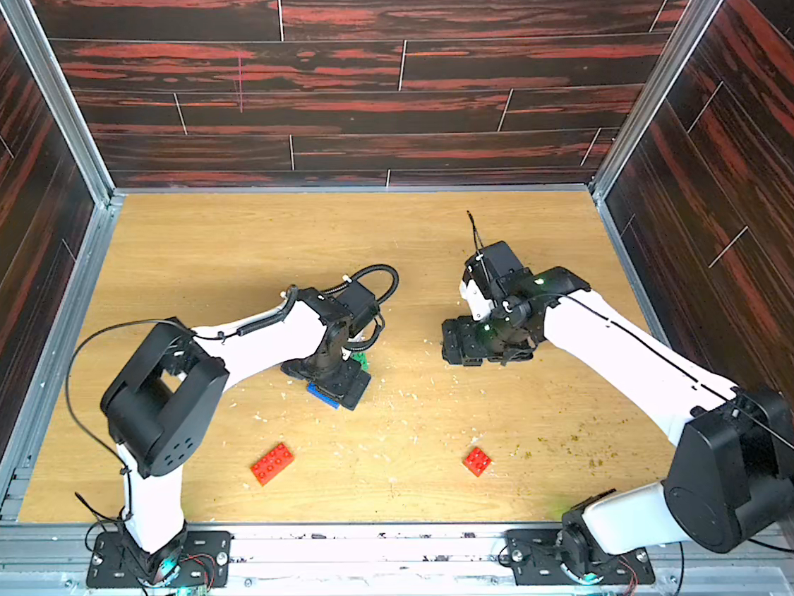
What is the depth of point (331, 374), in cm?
78.1
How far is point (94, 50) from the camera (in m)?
0.981
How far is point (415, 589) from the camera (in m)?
0.737
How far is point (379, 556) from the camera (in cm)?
76.6
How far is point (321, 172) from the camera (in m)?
1.219
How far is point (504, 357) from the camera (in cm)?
75.6
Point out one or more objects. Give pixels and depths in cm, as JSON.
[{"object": "red lego brick", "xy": [275, 462], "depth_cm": 82.9}, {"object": "red small lego brick", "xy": [478, 462], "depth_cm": 82.6}]
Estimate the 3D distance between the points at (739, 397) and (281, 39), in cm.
83.3
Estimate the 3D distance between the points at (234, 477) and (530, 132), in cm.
90.6
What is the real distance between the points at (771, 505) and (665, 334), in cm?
66.8
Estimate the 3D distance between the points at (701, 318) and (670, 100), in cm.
42.4
